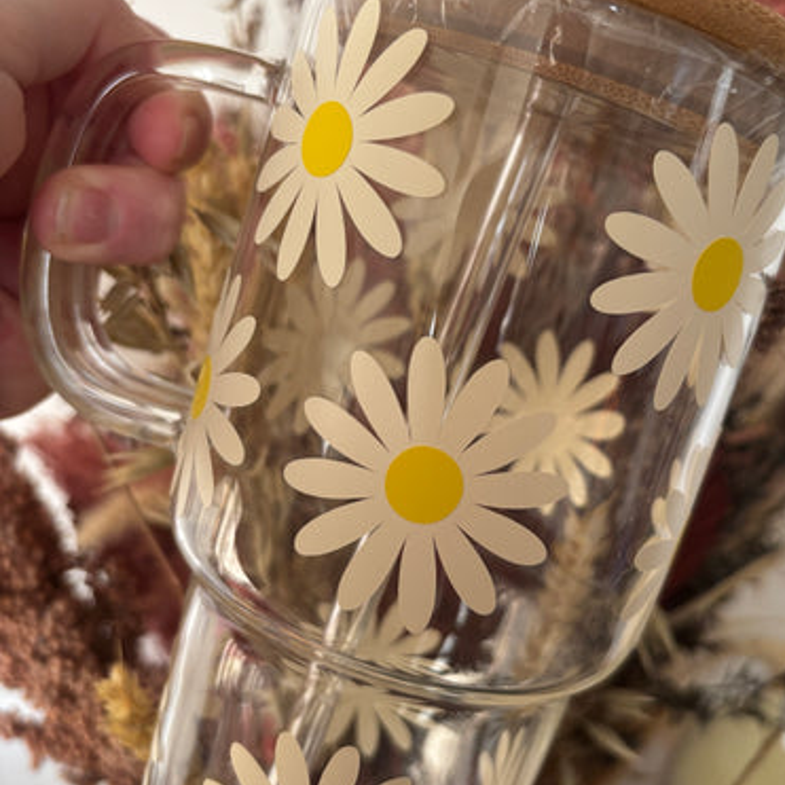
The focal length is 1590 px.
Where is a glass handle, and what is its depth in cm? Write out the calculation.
Position in the image: (77, 286)
Opposite edges: (81, 409), (161, 41)
Apparent size = √((161 - 81)² + (409 - 41)²) = 377 px
True size ≈ 7.8 cm
Depth = focal length × true size / apparent size = 1590 × 7.8 / 377 = 32.9 cm
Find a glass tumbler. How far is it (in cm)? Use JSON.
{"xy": [447, 356], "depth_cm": 26.6}
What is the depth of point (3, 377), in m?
0.377
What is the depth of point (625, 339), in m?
0.267
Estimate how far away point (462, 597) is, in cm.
27.0
